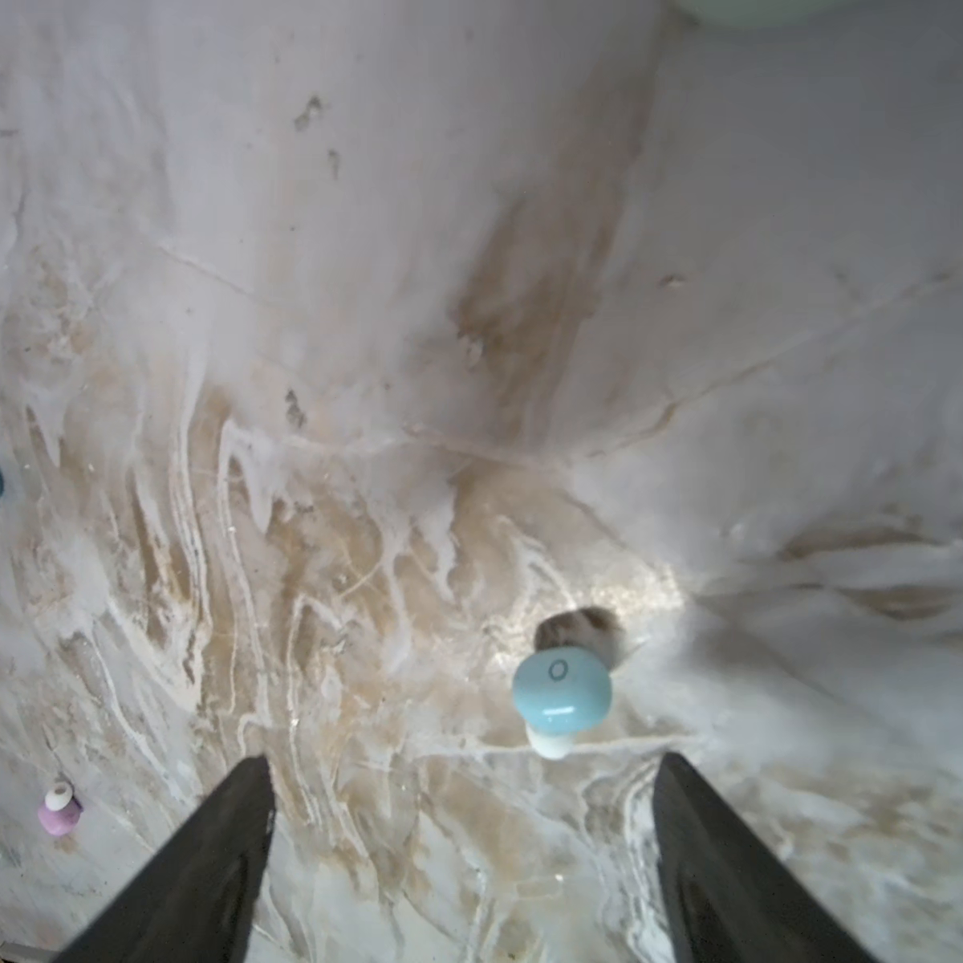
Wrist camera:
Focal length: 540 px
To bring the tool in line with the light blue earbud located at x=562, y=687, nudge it right.
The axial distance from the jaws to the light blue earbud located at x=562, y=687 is 1.7 cm.
